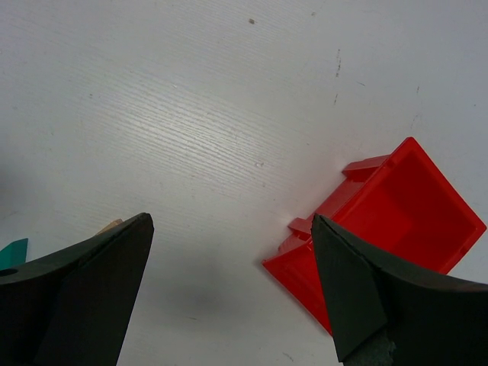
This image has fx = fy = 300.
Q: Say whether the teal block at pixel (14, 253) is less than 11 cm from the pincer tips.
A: no
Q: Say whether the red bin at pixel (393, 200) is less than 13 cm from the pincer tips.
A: no
